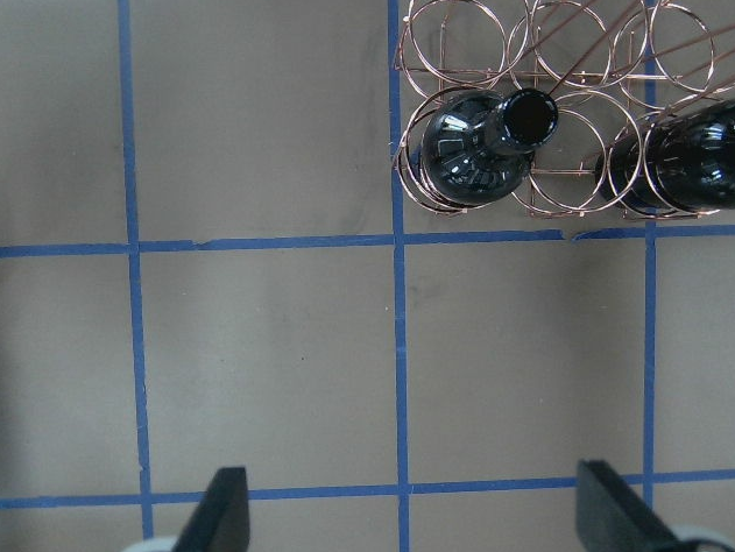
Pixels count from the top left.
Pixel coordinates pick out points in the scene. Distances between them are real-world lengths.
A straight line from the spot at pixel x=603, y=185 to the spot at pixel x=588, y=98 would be 8.4 centimetres long.
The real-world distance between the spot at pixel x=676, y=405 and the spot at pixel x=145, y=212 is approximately 53.6 centimetres.
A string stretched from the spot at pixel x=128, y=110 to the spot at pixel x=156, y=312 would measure 18.6 centimetres.
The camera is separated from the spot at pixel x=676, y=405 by 51.7 centimetres.
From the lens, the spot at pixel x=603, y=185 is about 47.5 centimetres away.
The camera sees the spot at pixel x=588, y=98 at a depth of 49.0 centimetres.
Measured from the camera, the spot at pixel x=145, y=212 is 49.6 centimetres away.
